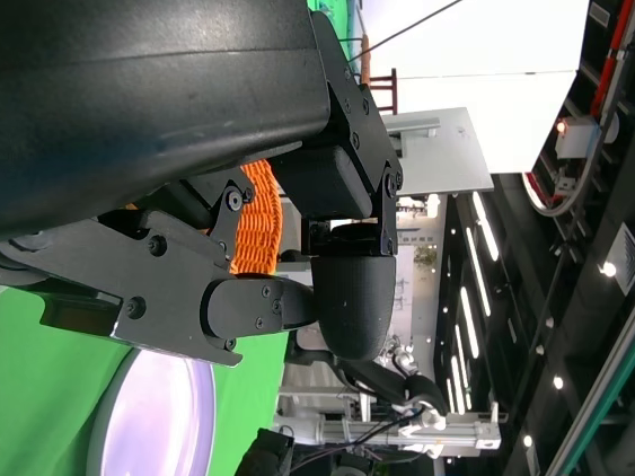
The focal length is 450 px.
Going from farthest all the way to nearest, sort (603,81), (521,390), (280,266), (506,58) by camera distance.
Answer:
1. (521,390)
2. (603,81)
3. (506,58)
4. (280,266)

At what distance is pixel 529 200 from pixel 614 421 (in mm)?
2772

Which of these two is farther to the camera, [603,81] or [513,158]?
[603,81]

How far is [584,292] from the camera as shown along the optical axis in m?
4.73

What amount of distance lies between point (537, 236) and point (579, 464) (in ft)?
9.21

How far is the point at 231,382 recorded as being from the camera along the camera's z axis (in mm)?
605

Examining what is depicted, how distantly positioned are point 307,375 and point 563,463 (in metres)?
3.42

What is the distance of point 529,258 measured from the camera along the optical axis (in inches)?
217.79

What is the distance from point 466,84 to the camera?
7.091 ft

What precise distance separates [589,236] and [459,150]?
4261mm

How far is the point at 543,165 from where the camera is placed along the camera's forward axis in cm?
540.2

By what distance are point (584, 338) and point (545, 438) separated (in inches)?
62.57

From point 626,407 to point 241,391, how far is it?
16.702 ft

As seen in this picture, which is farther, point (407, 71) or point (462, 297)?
point (462, 297)

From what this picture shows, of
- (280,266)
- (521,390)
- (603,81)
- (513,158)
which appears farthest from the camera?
(521,390)

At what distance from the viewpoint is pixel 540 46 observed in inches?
77.98

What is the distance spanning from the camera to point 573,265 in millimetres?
5142

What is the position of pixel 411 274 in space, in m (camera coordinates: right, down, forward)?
(1.270, 0.498, 5.932)

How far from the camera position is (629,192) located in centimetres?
396.6

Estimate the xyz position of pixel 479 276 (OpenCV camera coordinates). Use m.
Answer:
(2.294, 0.550, 6.113)

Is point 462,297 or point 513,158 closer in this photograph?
point 513,158

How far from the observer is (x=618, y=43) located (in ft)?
12.74

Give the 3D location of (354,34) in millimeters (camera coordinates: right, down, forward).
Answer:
(139, -755, 1639)
